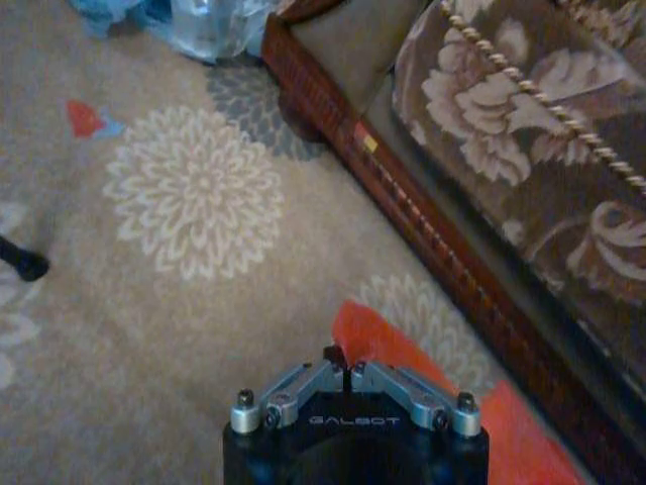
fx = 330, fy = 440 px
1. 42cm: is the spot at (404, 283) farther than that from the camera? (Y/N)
Y
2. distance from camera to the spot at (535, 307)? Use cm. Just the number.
63.7
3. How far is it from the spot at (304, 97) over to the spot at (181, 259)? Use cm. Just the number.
37.5
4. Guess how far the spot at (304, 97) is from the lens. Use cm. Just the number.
73.8
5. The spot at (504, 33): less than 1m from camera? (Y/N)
Y
